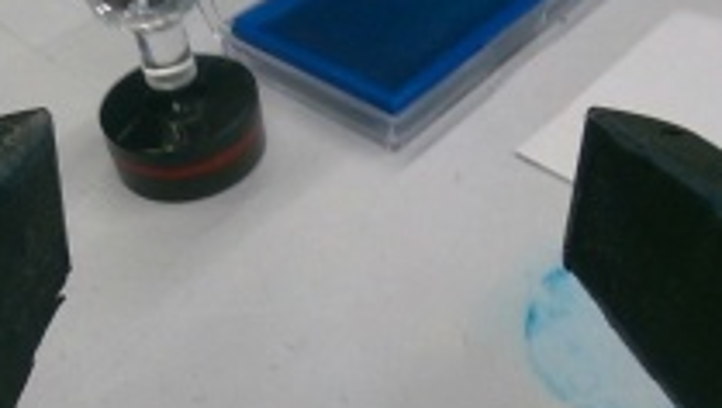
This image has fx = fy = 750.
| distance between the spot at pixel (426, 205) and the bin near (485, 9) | no bin in this image |
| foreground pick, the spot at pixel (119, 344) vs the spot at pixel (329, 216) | the spot at pixel (119, 344) |
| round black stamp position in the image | (181, 119) |
